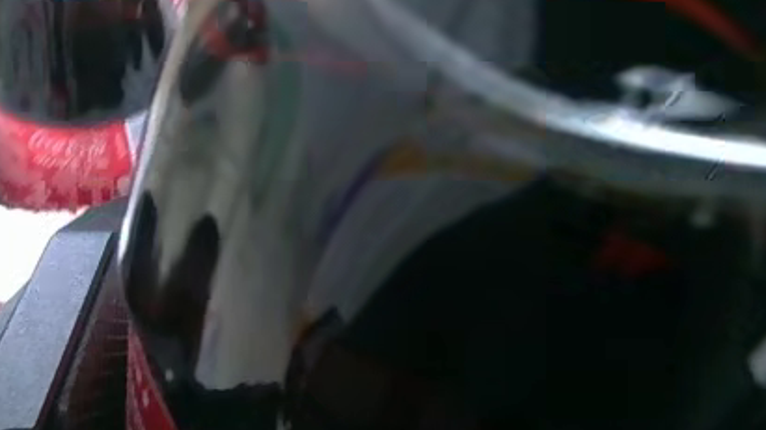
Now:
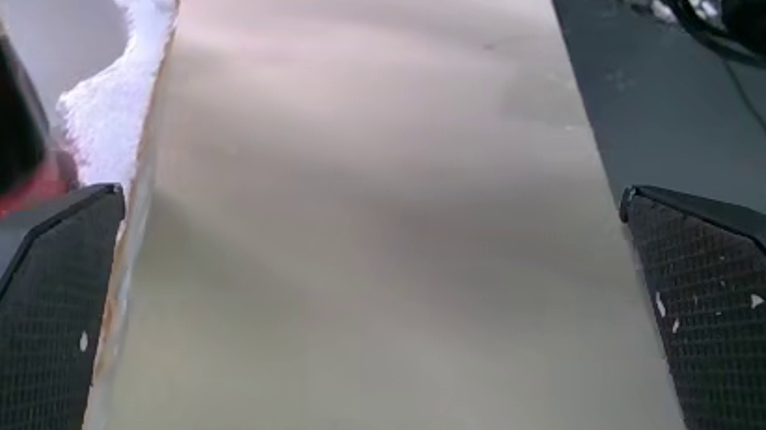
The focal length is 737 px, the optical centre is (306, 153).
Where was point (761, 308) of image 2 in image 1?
on the gripper
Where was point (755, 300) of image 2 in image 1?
on the gripper
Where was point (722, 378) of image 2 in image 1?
on the gripper
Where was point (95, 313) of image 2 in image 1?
on the gripper
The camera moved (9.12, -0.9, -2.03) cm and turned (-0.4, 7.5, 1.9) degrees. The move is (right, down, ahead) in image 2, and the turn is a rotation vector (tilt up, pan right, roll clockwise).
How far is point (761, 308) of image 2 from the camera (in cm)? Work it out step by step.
Match in image 1: it moves with the camera, so can't triangulate
Depth ≈ 7.2 cm
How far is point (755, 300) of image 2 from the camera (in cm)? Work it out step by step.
Match in image 1: it moves with the camera, so can't triangulate
Depth ≈ 7.3 cm
